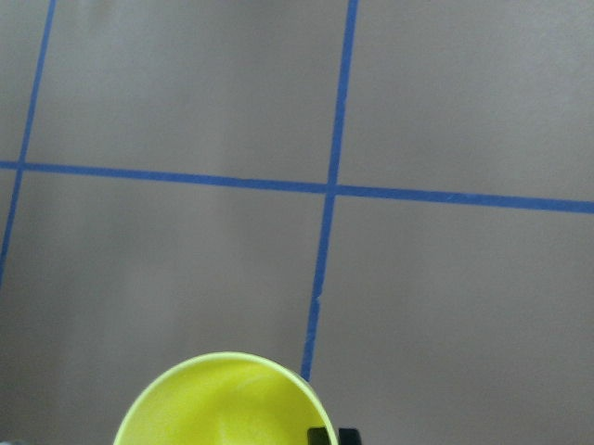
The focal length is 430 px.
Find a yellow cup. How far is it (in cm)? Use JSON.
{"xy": [219, 398], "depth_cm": 21.4}
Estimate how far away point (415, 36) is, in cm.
41.0
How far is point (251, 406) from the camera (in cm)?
22.3
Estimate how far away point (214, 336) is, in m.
0.429
